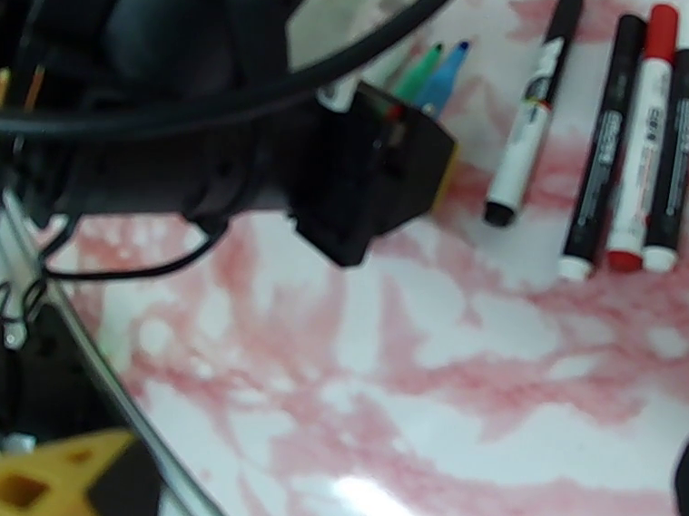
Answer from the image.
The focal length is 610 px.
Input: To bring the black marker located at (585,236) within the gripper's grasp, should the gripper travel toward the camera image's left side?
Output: no
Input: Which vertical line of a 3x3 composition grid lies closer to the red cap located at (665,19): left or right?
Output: right
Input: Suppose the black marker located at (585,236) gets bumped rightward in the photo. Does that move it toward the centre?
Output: no
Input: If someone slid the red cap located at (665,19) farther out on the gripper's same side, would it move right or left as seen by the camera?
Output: right
